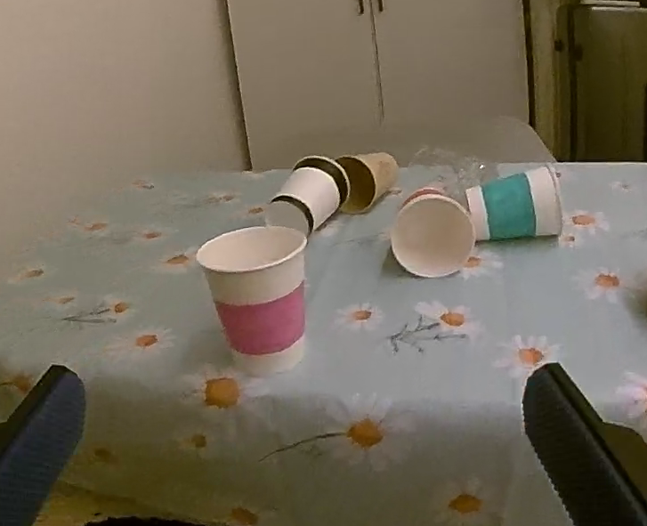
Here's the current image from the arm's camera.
Q1. Is the spot at (206, 100) at a shallower depth than the spot at (24, 103)? Return a boolean.
A1. False

Q2. Tell me if the spot at (96, 139) is farther away than the spot at (411, 79). Return a boolean.
A2. False

Q3. distance the spot at (411, 79) and the spot at (24, 103)
A3. 1.24 meters.

Q4. So how far is the spot at (508, 32) from the spot at (291, 36)?
A4. 0.74 meters.

Q5. What's the depth of the spot at (508, 32) in this frame?
A5. 1.60 meters.

